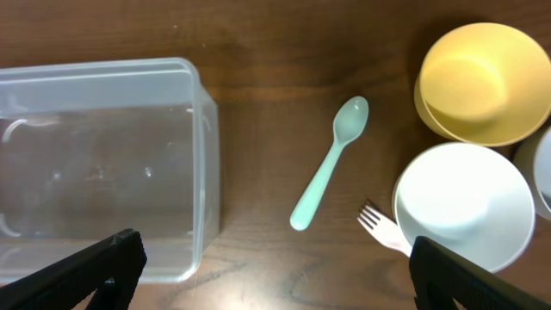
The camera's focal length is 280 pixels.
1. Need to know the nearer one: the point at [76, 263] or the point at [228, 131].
That's the point at [76, 263].
